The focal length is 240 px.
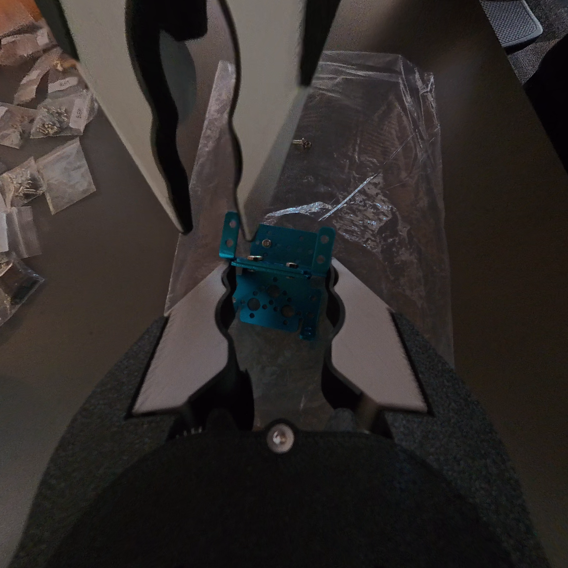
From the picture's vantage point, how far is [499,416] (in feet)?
0.410

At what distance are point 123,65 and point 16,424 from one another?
20.8cm

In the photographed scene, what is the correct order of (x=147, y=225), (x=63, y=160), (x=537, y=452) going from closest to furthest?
1. (x=537, y=452)
2. (x=147, y=225)
3. (x=63, y=160)

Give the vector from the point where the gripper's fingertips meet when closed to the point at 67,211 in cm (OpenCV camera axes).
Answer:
(-16.7, -4.1, 3.1)

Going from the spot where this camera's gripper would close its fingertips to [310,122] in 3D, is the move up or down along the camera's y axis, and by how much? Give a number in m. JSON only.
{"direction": "up", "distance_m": 0.108}

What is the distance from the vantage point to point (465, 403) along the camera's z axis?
62 millimetres

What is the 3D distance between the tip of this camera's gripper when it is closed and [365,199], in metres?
0.071

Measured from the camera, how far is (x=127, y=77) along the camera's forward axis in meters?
0.076

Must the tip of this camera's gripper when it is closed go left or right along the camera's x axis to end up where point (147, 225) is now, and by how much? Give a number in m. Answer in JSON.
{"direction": "left", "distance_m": 0.100}

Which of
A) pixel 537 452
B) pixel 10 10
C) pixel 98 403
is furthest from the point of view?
pixel 10 10

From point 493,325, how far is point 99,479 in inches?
7.12

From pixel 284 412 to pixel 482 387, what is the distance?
10.9cm

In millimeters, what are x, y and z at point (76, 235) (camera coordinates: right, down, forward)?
(-155, -36, 178)

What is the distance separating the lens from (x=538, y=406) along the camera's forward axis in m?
0.124

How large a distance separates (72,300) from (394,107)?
270 mm

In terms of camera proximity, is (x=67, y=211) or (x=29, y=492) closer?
(x=29, y=492)

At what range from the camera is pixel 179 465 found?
0.155 ft

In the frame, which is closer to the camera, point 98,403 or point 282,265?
point 98,403

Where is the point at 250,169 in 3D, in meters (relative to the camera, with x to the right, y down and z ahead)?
(-0.012, -0.043, 0.089)

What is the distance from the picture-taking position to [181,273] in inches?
6.37

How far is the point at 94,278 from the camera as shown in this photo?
16.8 cm

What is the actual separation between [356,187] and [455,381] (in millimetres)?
135

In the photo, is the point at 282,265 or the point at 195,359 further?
the point at 282,265

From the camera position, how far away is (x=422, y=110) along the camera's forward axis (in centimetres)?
17.4

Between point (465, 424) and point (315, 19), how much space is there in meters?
0.111

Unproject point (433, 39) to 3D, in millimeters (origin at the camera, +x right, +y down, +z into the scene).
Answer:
(119, -193, 189)

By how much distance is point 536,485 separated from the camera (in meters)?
0.117
